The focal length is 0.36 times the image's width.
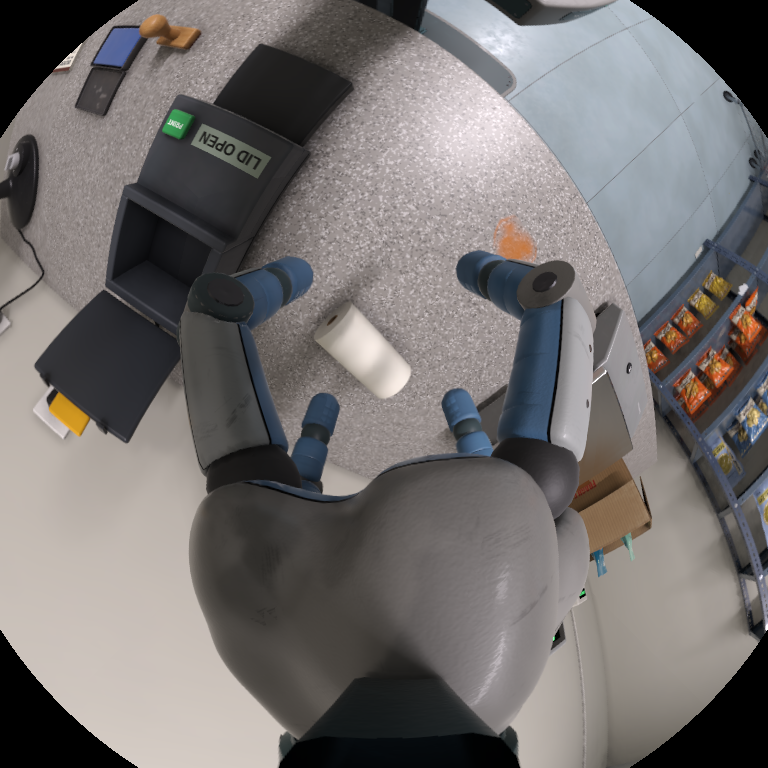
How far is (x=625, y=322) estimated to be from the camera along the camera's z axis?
0.913 ft

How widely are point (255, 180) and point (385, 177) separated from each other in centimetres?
13.1

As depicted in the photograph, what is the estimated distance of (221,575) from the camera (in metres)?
0.03

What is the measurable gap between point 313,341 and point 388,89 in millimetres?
323

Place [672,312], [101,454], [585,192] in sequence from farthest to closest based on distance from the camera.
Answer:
[672,312] > [585,192] > [101,454]

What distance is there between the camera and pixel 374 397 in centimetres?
42.5

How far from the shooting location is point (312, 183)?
8.97 inches

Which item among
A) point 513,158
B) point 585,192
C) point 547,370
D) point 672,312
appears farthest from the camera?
point 672,312

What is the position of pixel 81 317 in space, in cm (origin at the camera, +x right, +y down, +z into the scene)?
(-33.0, -7.2, 16.0)

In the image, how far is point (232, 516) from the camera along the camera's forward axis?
0.118ft

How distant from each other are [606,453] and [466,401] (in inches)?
17.41

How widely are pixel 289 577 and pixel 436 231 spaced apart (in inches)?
12.34

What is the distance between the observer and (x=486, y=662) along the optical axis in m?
0.02

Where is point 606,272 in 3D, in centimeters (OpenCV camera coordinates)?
(31.6, -15.8, 27.7)

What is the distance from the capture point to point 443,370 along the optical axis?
0.39 m

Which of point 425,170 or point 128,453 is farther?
point 128,453

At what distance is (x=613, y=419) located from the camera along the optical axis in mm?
321

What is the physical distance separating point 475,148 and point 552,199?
4.29 inches

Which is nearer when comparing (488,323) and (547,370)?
(547,370)

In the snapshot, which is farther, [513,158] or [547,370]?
[513,158]

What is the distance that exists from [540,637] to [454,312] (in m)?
0.34

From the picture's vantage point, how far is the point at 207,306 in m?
0.06

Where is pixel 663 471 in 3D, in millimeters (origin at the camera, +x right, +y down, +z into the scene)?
(1729, 541, 1001)
